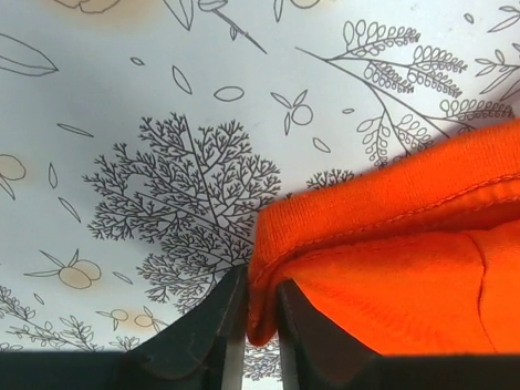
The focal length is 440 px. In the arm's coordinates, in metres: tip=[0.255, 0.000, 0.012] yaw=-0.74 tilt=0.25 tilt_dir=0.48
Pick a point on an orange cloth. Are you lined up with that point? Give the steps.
Orange cloth: pixel (481, 245)
Going straight down, the gripper lands at: (258, 279)
Offset right in the image ≈ 0.067 m
Offset up in the image ≈ 0.022 m
Image right, in the arm's axes = (cos(yaw), sin(yaw)) = (cos(-0.74), sin(-0.74)) = (0.738, -0.674)
Image up, in the arm's axes = (-sin(yaw), cos(yaw)) = (0.674, 0.738)
Move = offset right * image right + offset up * image up = 0.067 * (0.738, -0.674) + 0.022 * (0.674, 0.738) = (0.064, -0.029) m
Goal = tip + move = (0.255, 0.000) + (0.064, -0.029) = (0.319, -0.029) m
Length of the move = sqrt(0.064^2 + (-0.029)^2) = 0.070 m
Lined up (within 0.02 m)? 0.070 >= 0.02, so no
